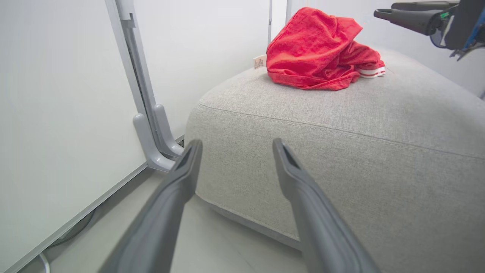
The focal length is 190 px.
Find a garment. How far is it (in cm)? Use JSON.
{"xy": [317, 61], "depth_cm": 30.2}
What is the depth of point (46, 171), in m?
0.37
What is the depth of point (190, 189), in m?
0.09
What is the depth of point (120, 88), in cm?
49.2
